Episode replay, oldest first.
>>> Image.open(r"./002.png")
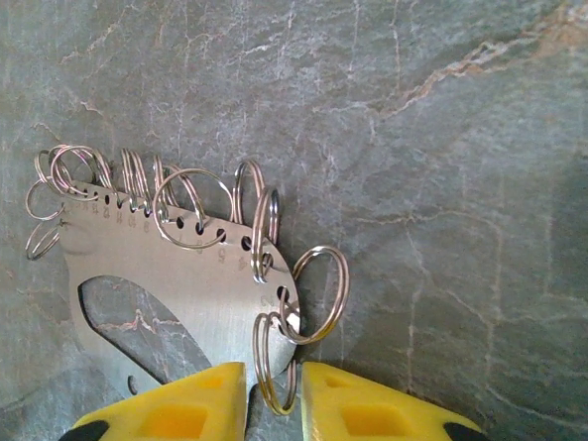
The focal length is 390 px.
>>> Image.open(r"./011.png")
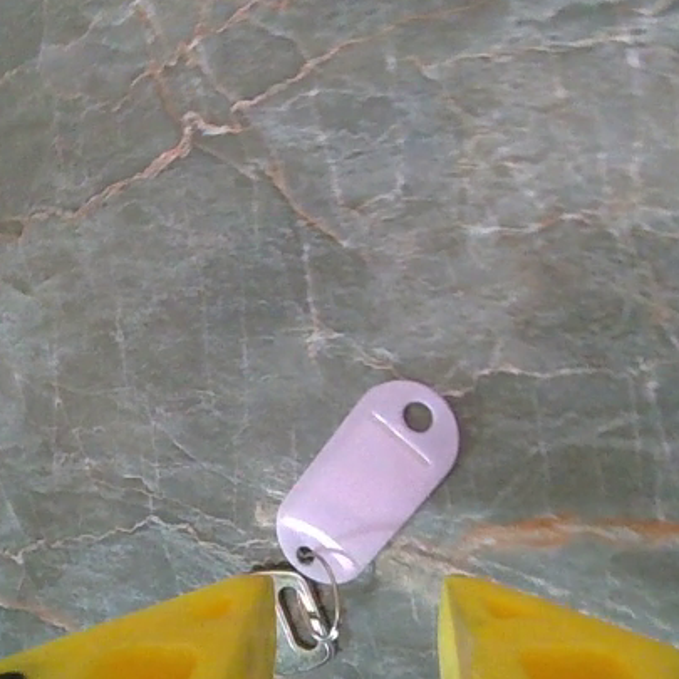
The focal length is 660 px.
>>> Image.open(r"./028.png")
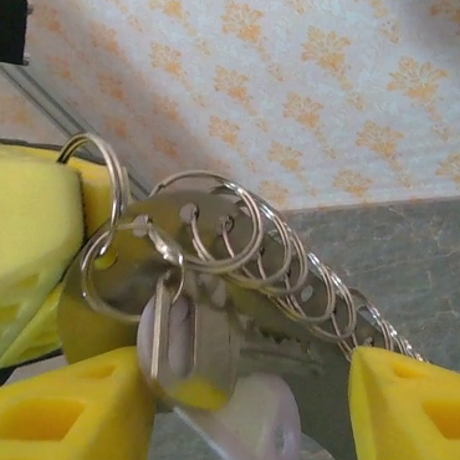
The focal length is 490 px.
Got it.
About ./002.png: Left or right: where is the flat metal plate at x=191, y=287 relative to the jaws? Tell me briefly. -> left
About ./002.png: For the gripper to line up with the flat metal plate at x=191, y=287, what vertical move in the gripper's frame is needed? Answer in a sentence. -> It's 3 millimetres up.
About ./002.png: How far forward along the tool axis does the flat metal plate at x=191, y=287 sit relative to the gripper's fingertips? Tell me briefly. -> 35 millimetres ahead.
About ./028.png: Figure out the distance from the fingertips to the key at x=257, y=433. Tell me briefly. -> 13 millimetres.
